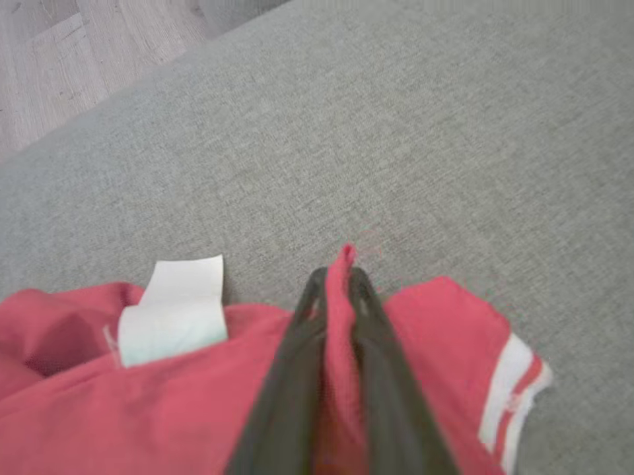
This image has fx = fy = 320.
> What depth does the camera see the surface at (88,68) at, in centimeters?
70.3 centimeters
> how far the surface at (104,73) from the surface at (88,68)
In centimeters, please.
4.2 centimeters
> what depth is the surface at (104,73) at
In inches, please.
27.3 inches
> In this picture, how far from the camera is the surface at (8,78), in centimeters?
72.8 centimeters
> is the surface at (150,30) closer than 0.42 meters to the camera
no
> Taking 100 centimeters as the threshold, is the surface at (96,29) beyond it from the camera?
no
